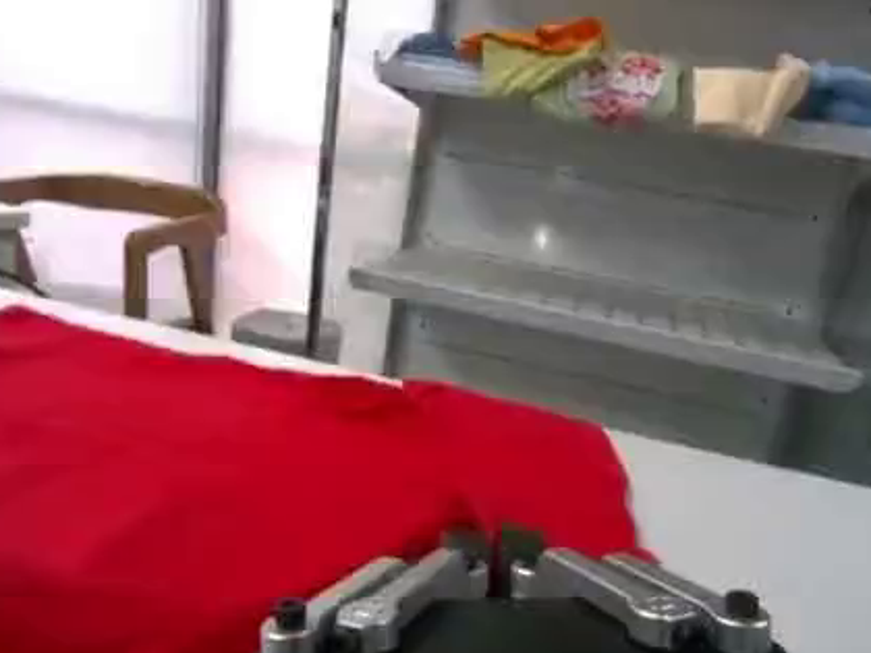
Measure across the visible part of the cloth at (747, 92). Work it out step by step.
Real size ≈ 10.4 cm
Endpoints: (744, 69), (755, 135)
Size in the image = √((755 - 744)² + (135 - 69)²) = 67 px
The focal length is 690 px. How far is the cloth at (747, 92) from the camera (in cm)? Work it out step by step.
Distance from the camera = focal length × real size / size in the image = 690 × 10.4 / 67 = 107.1 cm
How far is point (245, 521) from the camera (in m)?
0.325
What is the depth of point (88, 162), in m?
2.069
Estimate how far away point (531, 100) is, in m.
1.109
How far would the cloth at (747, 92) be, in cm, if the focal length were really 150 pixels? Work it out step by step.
Distance from the camera = focal length × real size / size in the image = 150 × 10.4 / 67 = 23.3 cm
